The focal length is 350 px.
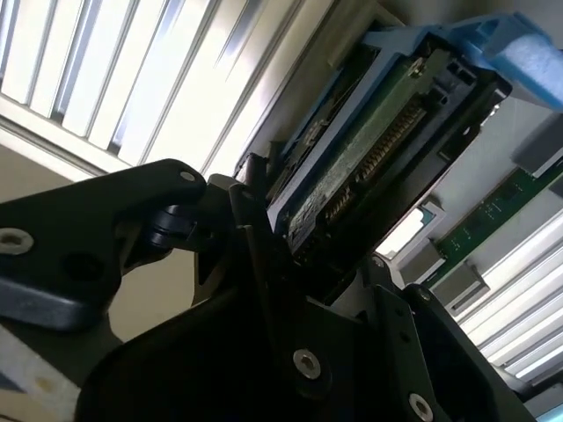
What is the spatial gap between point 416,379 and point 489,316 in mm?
282

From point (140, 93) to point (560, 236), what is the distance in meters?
0.318

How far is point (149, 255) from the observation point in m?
0.104

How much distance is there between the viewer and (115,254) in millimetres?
71

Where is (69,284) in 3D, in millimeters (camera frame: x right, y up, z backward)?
(-37, -13, -61)

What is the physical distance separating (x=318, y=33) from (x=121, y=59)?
12.3 centimetres

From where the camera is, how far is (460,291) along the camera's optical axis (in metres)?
0.256

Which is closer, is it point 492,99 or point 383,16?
point 492,99

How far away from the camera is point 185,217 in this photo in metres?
0.104

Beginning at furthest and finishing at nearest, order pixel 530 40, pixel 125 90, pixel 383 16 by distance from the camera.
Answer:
1. pixel 125 90
2. pixel 383 16
3. pixel 530 40

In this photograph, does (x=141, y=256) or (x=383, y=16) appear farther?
(x=383, y=16)

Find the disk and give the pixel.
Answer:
(369, 149)

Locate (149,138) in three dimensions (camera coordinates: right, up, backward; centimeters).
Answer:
(-9.0, 4.9, -24.2)

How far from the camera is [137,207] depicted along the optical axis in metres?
0.087

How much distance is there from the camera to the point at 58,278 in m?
0.061

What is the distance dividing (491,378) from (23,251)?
0.344 feet

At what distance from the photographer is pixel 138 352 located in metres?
0.060

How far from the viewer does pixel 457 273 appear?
26.5cm
